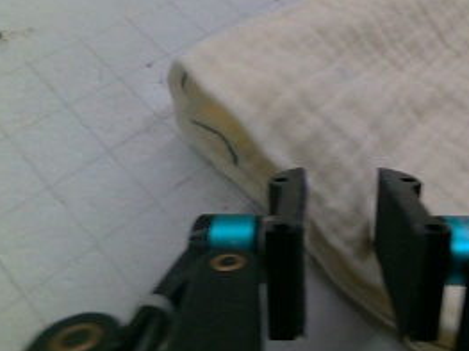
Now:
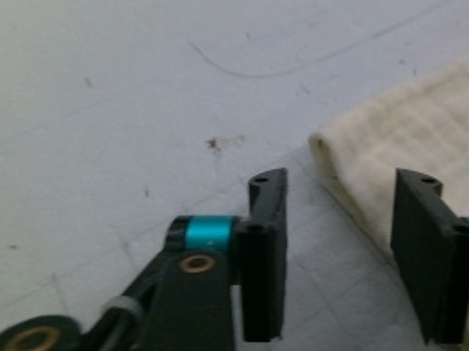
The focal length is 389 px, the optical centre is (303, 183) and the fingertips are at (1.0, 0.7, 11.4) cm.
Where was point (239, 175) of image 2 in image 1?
[27, 59]
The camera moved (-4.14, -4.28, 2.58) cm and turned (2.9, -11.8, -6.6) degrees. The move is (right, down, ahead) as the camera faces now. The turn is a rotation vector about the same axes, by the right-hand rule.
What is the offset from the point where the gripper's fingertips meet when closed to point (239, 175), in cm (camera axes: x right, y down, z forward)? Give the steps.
Same point in image 1: (27, 59)
Lens distortion: small
Corrected for the turn = (27, 59) rotated by (-2.9, 11.8, 6.6) degrees = (149, 70)
Disparity in y = 70 - 175 = -105 px
Pixels from centre = 70 - 183 = -113 px
Depth = (focal length × move down - pixels from centre × move ahead) / disparity = (389 × (-4.28) - (-113) × 2.58) / (-105) = (-1664.92 - (-291.54)) / (-105) = -1373.38 / (-105) = 13.1 cm
Right of the camera = (x - centre x) × depth / focal length = (239 - 303) × 13.1 / 389 = -2.2 cm
Down from the camera = (y - centre y) × depth / focal length = (175 - 183) × 13.1 / 389 = -0.3 cm
From the fingertips = (right, down, depth) - fingertips = (-2.2, -0.3, 13.1) - (1.0, 0.7, 11.4) = (-3.2, -1.0, 1.7) cm
Between the fingers? no
